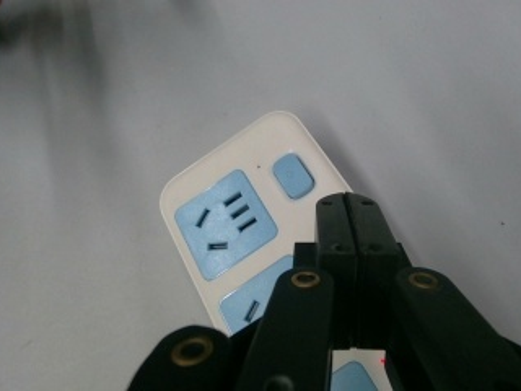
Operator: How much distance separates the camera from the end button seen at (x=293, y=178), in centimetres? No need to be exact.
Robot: 14
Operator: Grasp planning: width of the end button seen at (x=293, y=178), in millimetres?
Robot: 12
